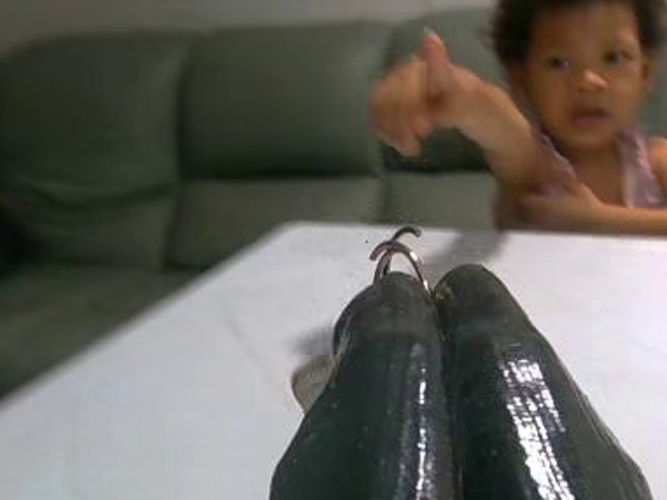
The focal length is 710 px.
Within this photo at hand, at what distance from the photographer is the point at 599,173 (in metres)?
0.82

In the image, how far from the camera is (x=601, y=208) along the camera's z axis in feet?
2.58

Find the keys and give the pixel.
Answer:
(398, 254)

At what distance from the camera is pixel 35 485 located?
0.32m

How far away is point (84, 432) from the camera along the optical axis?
0.36 meters

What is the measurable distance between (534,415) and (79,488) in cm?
29.5

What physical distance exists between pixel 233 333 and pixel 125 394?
95 millimetres

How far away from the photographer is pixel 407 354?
7.0cm

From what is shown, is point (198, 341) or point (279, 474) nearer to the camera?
point (279, 474)

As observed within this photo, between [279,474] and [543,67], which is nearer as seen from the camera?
[279,474]

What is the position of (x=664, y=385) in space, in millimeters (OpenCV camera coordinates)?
(180, 74, 376)

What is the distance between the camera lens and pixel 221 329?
48.2cm

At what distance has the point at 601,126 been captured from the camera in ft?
2.62

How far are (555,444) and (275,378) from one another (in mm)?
352

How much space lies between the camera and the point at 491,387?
0.220 ft

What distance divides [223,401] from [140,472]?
70 millimetres

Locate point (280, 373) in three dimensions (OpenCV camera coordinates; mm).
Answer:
(-30, 71, 412)

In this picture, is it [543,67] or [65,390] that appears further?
[543,67]
